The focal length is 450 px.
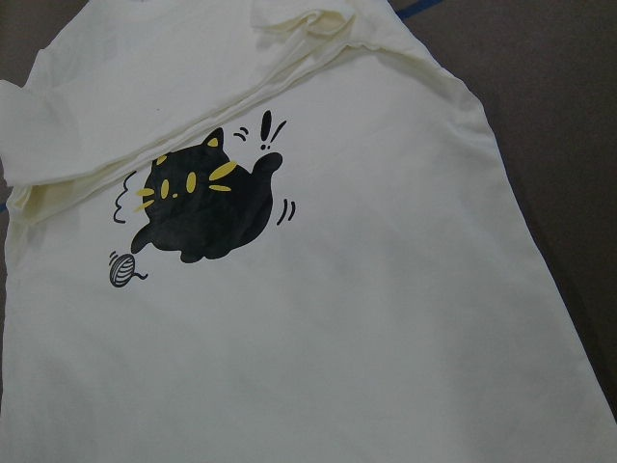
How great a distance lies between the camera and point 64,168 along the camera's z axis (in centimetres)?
44.8

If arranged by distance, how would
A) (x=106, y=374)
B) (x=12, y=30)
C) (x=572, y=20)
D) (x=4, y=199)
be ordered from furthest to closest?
(x=12, y=30) > (x=4, y=199) > (x=106, y=374) > (x=572, y=20)

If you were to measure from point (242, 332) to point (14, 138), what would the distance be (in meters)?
0.338

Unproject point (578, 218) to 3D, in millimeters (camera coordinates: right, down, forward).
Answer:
(159, -7, 263)

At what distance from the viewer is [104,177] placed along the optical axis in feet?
1.458

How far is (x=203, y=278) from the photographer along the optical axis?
362mm

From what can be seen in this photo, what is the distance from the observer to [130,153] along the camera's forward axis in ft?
1.413

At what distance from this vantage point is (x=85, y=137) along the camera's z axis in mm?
473

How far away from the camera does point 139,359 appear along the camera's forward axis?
367mm

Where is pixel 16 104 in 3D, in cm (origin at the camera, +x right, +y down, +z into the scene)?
(-32.8, -14.1, 49.8)

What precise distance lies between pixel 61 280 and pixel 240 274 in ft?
0.684

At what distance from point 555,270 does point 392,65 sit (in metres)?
0.189

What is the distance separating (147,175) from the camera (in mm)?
424

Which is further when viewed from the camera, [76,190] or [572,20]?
[76,190]

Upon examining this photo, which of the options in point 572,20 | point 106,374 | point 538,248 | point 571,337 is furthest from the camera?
point 106,374

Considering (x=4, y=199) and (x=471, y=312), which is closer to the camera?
(x=471, y=312)

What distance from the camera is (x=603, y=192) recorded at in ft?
0.857

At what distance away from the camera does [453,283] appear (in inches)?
11.03

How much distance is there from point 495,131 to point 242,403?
0.256 metres

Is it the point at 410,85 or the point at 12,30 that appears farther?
the point at 12,30

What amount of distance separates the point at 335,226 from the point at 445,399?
0.444 feet

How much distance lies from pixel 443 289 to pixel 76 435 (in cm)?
32.5

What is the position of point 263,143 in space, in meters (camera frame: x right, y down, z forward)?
(-0.039, -0.073, 0.376)
